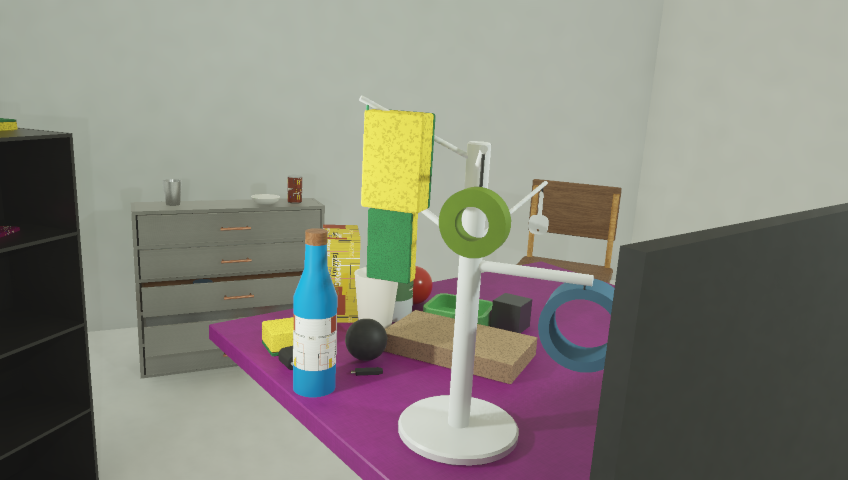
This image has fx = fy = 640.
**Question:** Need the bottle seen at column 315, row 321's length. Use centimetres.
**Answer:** 23.6 cm

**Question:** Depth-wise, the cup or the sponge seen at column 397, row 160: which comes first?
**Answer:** the sponge

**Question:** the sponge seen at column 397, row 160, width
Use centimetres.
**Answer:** 7.6 cm

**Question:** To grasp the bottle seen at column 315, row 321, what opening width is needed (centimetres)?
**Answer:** 5.8 cm

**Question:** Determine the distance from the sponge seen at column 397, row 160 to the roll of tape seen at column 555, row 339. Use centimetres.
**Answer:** 28.6 cm

